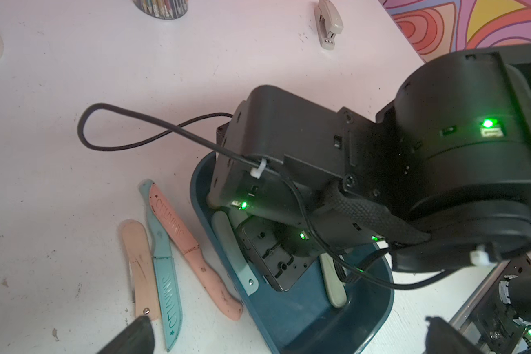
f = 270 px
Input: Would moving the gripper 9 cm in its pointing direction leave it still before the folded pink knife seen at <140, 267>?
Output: Yes.
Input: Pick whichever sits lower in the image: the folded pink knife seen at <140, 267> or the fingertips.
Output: The fingertips.
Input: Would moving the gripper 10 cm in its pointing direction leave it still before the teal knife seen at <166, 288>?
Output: Yes.
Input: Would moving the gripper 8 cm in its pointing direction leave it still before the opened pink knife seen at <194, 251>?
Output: Yes.
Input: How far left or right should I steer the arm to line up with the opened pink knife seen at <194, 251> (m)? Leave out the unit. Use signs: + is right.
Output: -0.098
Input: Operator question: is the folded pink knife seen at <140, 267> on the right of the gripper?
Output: No.
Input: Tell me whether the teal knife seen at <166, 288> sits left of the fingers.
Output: Yes.
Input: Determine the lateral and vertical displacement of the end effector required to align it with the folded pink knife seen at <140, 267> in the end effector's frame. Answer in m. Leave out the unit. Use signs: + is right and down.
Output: (-0.146, 0.113)
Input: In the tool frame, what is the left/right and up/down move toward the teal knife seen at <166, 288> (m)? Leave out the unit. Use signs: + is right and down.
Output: (-0.120, 0.132)
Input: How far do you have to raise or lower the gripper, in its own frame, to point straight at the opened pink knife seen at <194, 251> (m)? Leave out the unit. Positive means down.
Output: 0.113
